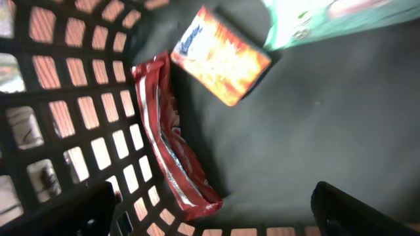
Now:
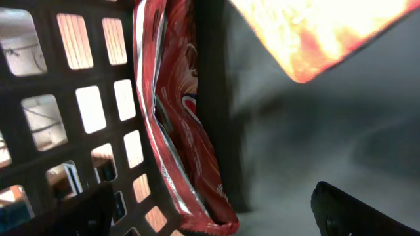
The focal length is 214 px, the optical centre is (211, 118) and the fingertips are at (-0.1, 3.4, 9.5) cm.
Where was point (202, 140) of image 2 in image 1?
[189, 151]
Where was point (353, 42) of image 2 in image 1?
[246, 85]
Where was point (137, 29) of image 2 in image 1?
[141, 94]
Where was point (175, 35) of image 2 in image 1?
[164, 93]
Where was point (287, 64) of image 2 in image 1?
[223, 98]
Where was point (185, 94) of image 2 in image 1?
[173, 125]
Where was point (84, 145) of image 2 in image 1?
[119, 166]
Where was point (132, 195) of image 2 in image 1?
[149, 201]
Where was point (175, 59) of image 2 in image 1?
[166, 107]
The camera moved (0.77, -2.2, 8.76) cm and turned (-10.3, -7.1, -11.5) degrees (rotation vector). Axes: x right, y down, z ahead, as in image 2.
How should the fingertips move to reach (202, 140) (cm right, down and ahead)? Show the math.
Match in image 1: (189, 151)
Lens distortion: small
Without the rotation = (189, 151) rotated by (10.3, 7.1, 11.5) degrees = (213, 110)
Shift in y = 110 - 140 = -30 px
Pixels from centre = 110 - 118 = -8 px
Depth = (focal length * move down - pixels from centre * move ahead) / shift = (214 * (-2.2) - (-8) * 8.76) / (-30) = (-470.8 - (-70.08)) / (-30) = -400.72 / (-30) = 13.4 cm
Right of the camera = (x - centre x) * depth / focal length = (202 - 211) * 13.4 / 214 = -0.6 cm
Down from the camera = (y - centre y) * depth / focal length = (140 - 118) * 13.4 / 214 = 1.4 cm
From the fingertips = (right, down, depth) - fingertips = (-0.6, 1.4, 13.4) - (-0.1, 3.4, 9.5) = (-0.5, -2.0, 3.9) cm
Would closing now pinch that exact spot? no
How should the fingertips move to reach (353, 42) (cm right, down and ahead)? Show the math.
Match in image 1: (246, 85)
Lens distortion: small
Without the rotation = (246, 85) rotated by (10.3, 7.1, 11.5) degrees = (286, 54)
Shift in x = 286 - 353 = -67 px
Pixels from centre = 286 - 211 = 75 px
Depth = (focal length * move right - pixels from centre * move ahead) / shift = (214 * 0.77 - 75 * 8.76) / (-67) = (164.78 - 657) / (-67) = -492.22 / (-67) = 7.3 cm
Right of the camera = (x - centre x) * depth / focal length = (353 - 211) * 7.3 / 214 = 4.8 cm
Down from the camera = (y - centre y) * depth / focal length = (42 - 118) * 7.3 / 214 = -2.6 cm
From the fingertips = (right, down, depth) - fingertips = (4.8, -2.6, 7.3) - (-0.1, 3.4, 9.5) = (4.9, -6.0, -2.2) cm
Would closing now pinch that exact spot? no
